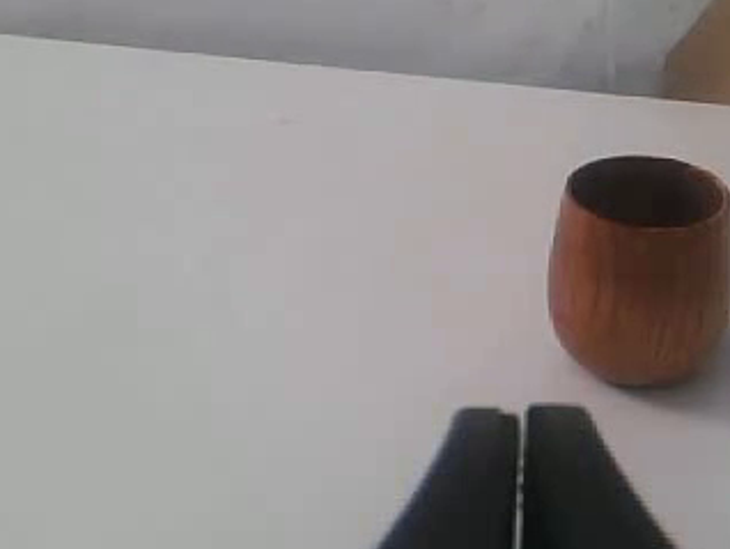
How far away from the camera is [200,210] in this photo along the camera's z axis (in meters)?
0.601

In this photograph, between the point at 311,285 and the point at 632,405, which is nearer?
the point at 632,405

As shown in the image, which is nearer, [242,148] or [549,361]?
[549,361]

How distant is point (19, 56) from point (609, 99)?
40.4 cm

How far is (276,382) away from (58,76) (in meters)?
0.381

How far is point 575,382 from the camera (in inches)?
18.25

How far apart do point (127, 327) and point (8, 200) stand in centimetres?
14.6

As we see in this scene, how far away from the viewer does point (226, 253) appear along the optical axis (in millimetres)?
563

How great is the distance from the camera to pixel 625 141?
67.4 cm

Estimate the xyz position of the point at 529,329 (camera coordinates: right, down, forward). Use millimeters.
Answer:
(72, 25, 498)

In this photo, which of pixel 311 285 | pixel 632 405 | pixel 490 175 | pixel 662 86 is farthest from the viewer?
pixel 662 86

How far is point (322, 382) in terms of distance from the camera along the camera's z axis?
0.470 metres

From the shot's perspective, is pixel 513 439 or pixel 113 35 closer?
pixel 513 439

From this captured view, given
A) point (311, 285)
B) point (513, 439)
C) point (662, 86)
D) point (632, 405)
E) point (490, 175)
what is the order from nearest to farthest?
point (513, 439) → point (632, 405) → point (311, 285) → point (490, 175) → point (662, 86)

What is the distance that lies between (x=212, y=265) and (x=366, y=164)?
5.25 inches

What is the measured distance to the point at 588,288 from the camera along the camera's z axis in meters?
0.429

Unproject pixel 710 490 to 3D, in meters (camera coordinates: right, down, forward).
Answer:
(0.124, 0.078, 0.406)

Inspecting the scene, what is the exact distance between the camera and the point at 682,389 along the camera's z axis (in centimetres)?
45.7

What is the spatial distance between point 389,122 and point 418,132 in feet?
0.079

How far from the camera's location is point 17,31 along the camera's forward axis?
86.1cm

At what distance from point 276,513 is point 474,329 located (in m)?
0.133

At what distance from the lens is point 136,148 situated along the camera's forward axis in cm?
67.0

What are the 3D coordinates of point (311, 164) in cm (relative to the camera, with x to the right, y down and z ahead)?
(-3.1, -6.3, 64.9)
